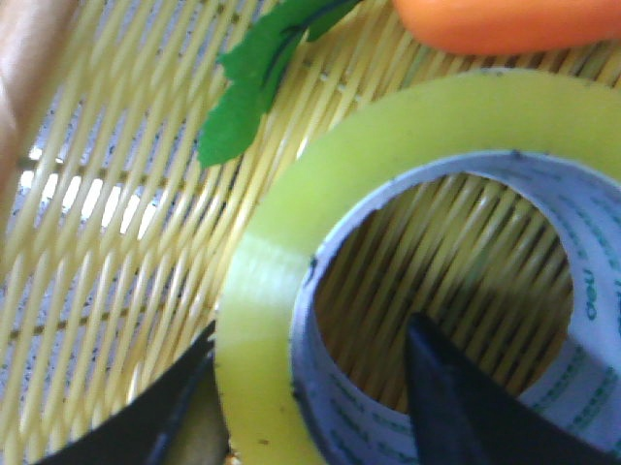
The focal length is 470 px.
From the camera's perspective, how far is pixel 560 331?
0.14 metres

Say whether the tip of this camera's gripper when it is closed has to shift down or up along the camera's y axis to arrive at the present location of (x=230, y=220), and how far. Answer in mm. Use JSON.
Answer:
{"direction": "up", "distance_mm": 32}

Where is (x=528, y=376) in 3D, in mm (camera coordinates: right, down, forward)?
(65, 47, 145)

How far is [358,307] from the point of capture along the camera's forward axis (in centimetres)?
14.6

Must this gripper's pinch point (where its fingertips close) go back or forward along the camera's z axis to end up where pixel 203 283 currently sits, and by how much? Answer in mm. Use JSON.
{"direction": "forward", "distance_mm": 27}

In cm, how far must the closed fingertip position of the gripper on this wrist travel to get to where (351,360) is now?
3.4

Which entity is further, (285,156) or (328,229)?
(285,156)

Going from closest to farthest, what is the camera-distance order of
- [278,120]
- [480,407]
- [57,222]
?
1. [480,407]
2. [57,222]
3. [278,120]

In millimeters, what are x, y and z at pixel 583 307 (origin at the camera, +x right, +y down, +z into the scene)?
(73, 23, 130)

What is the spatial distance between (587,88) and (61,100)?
0.326 feet

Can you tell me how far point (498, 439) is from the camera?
6.7cm

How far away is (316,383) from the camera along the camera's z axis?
10.3 cm

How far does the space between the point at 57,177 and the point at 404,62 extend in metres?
0.10

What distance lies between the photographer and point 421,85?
8.8 centimetres

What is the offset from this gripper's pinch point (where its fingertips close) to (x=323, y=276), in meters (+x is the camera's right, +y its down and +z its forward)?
(0.002, -0.015, 0.028)

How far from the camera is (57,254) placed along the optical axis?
0.362 ft

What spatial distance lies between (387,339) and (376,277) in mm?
20

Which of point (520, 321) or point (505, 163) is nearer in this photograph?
point (505, 163)

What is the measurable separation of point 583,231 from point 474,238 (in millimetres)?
32

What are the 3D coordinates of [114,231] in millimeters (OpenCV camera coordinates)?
(-50, 2, 120)

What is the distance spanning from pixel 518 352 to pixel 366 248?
5.6 centimetres

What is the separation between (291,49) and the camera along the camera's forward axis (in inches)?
5.05

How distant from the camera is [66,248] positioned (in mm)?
112

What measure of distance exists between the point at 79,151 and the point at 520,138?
0.09 meters

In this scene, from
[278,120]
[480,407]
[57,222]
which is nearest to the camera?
[480,407]

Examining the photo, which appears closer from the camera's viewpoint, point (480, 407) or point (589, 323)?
point (480, 407)

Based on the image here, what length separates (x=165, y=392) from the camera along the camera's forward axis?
3.26 inches
